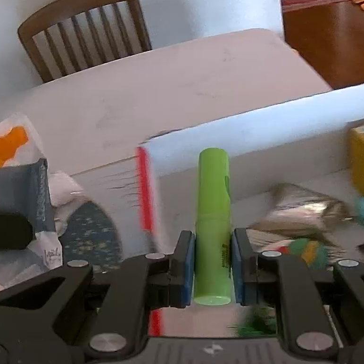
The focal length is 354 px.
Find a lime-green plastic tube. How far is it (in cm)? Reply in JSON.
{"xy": [213, 222], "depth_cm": 14.7}
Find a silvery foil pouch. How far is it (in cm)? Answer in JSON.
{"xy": [303, 212], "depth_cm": 29.6}
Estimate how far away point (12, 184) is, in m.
0.167
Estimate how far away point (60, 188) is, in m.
0.423
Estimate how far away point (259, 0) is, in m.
1.335
